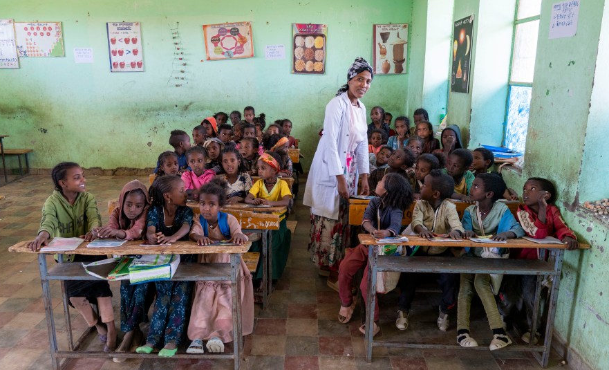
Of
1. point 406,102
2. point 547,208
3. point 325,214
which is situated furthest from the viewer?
point 406,102

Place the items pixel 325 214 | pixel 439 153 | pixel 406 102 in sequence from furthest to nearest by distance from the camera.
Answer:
1. pixel 406 102
2. pixel 439 153
3. pixel 325 214

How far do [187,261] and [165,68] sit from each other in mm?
5728

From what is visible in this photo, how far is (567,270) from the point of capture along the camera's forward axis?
9.36 feet

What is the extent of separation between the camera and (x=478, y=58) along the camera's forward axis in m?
4.60

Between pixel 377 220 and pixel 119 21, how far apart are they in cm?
664

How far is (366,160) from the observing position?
3820mm

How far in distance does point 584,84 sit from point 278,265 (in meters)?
2.57

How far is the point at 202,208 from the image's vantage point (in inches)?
108

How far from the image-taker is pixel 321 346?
2.95m

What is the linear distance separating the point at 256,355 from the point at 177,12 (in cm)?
651

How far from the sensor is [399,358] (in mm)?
2826

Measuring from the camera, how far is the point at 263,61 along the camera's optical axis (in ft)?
25.2

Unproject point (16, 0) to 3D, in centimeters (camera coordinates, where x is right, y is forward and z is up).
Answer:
(-499, 749, 319)

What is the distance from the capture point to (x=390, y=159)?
13.0ft

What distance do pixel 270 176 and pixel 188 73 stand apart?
4.67 m

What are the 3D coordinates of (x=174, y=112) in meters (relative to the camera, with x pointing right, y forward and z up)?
(-2.37, 7.95, 1.32)

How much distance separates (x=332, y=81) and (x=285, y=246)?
4.58 m

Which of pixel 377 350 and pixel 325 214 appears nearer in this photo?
pixel 377 350

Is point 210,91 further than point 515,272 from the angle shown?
Yes

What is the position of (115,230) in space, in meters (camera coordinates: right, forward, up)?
(-1.12, 2.59, -0.27)

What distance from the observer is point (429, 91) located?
6.74m

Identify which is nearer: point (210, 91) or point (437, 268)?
point (437, 268)
